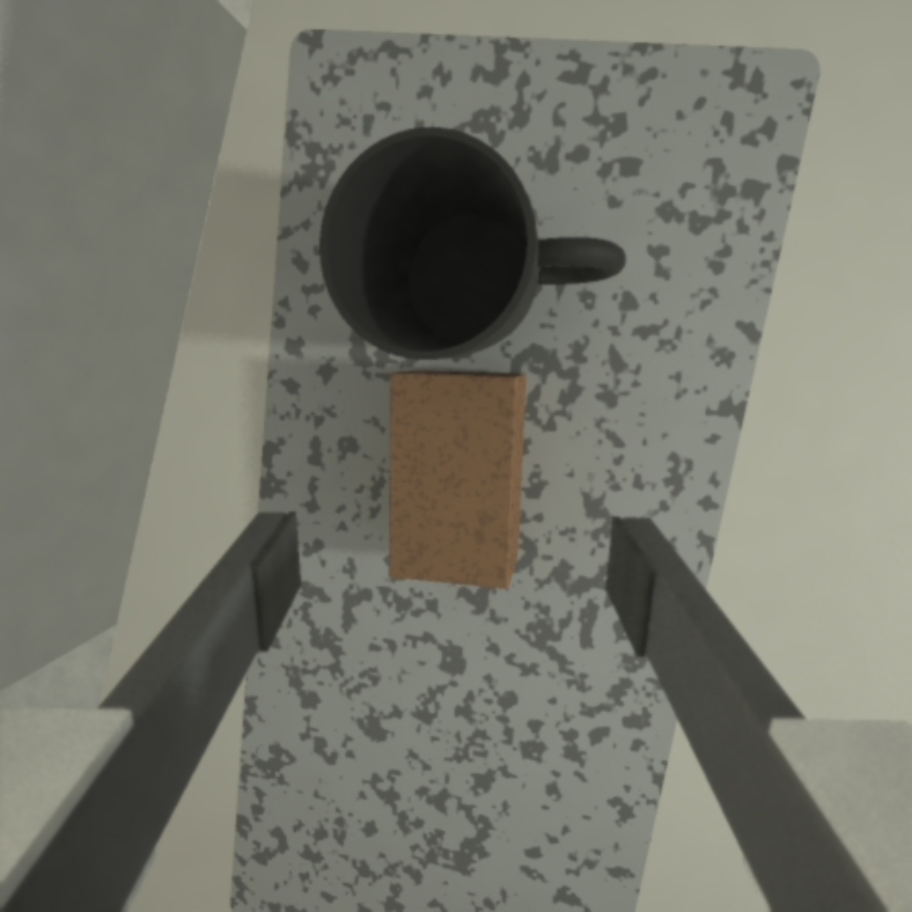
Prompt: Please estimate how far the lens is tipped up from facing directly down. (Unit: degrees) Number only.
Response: 15

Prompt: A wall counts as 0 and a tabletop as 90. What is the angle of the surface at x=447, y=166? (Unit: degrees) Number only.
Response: 2

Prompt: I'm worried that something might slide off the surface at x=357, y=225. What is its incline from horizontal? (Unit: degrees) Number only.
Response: 88

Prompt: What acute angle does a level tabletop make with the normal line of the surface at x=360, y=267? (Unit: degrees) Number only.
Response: 3

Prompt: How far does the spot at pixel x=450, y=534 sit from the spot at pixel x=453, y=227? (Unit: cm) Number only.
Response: 15

